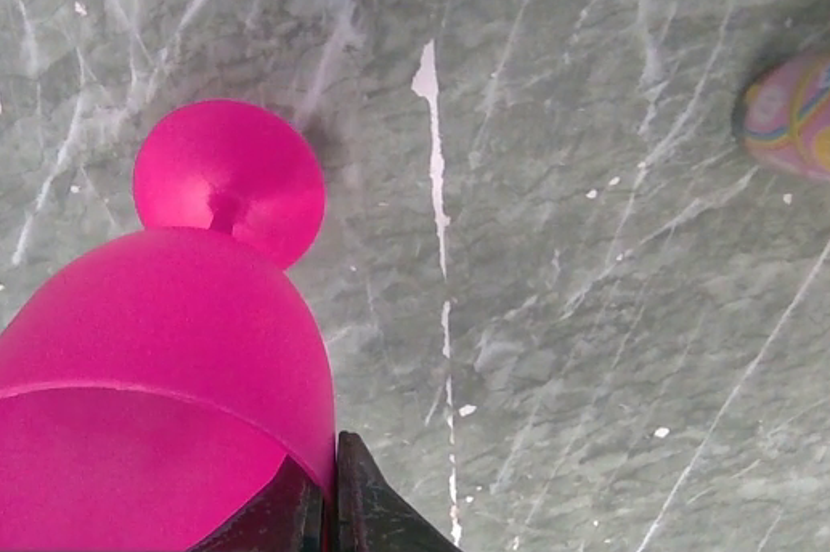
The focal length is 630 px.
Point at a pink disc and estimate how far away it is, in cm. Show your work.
Location: (220, 166)
Edge pixels: (141, 149), (324, 203)
Span in pixels = √((324 - 141)² + (203 - 149)²) = 191 px
True span ≈ 6.8 cm
Depth = focal length · true span / span in pixels = 630 · 6.8 / 191 = 22.4 cm
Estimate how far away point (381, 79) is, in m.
0.254
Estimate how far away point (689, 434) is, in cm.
34.4
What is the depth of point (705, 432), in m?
0.345
